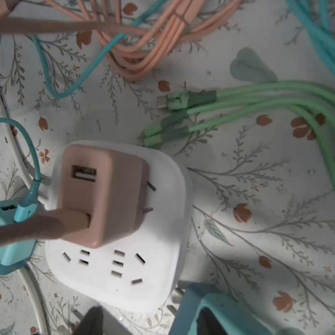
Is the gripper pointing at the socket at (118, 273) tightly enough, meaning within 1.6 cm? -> No
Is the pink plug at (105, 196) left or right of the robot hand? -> Pretty sure it's left.
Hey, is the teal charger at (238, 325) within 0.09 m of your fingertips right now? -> Yes
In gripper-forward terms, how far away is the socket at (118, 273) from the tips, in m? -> Approx. 0.045 m.
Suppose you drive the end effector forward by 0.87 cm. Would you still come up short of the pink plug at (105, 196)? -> Yes
